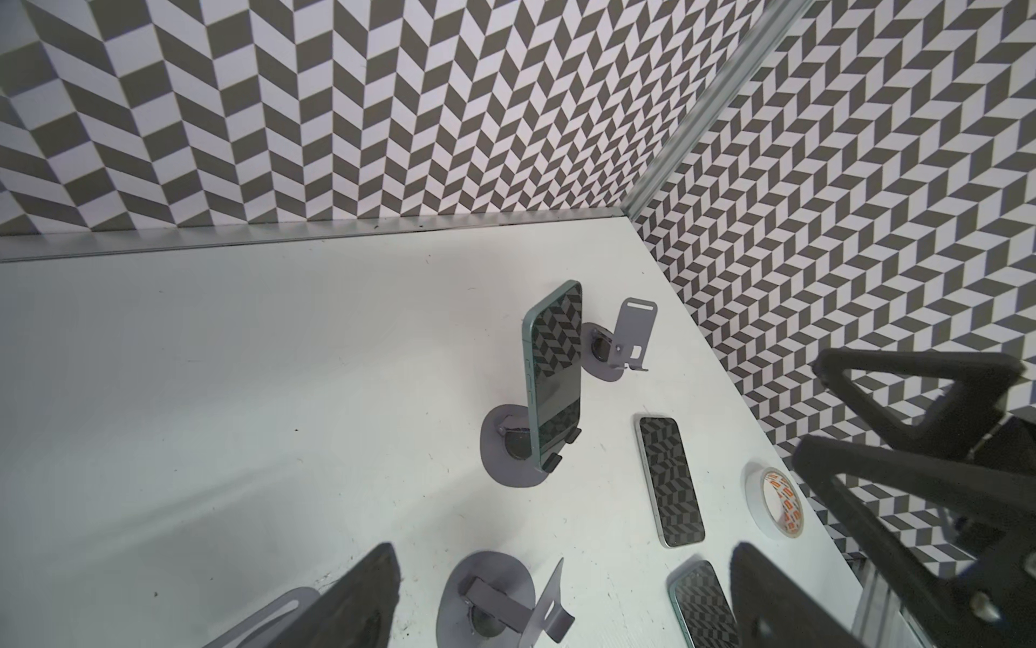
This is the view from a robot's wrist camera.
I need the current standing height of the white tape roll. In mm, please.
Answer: Approximately 24 mm.
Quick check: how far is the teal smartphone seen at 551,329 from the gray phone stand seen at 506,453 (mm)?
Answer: Approximately 163 mm.
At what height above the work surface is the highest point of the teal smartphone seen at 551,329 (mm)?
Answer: Approximately 169 mm.
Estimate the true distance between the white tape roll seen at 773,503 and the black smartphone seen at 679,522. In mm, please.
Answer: Approximately 194 mm.
